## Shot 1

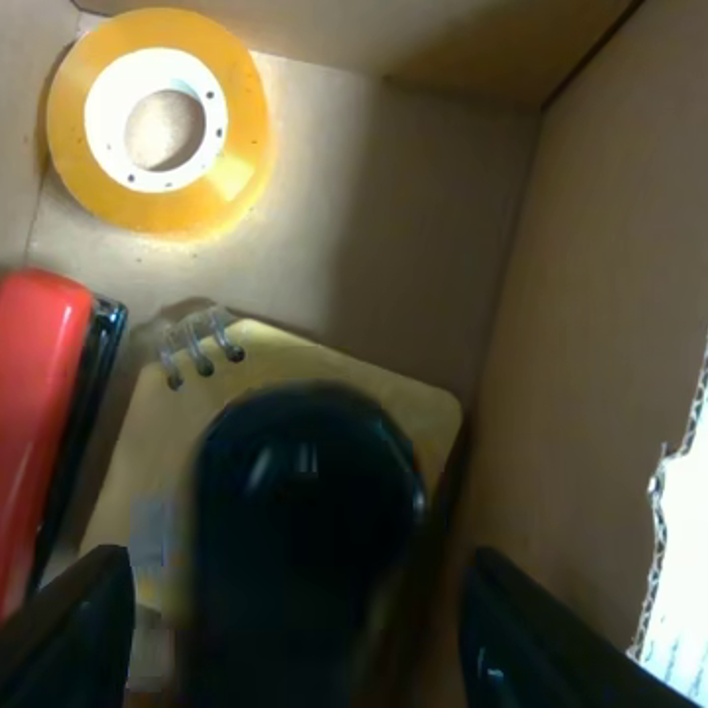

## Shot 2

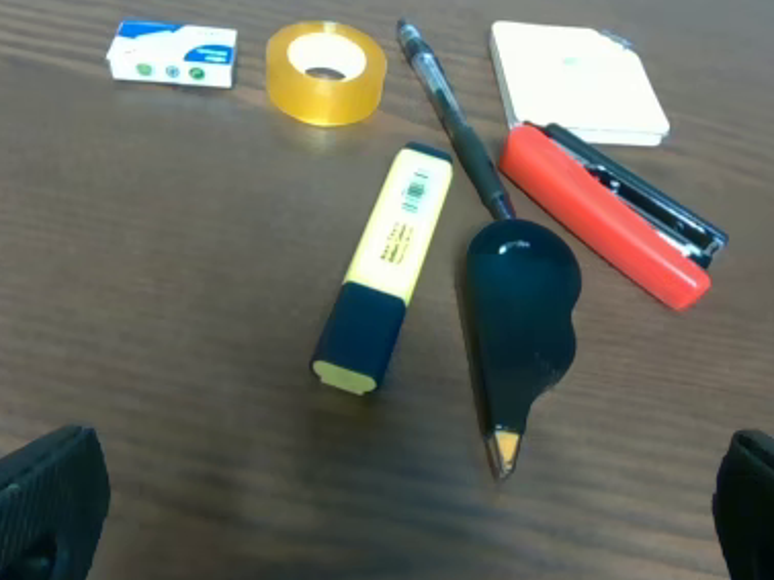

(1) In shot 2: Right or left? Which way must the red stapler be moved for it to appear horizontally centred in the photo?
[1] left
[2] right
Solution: 1
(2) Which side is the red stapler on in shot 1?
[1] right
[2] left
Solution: 2
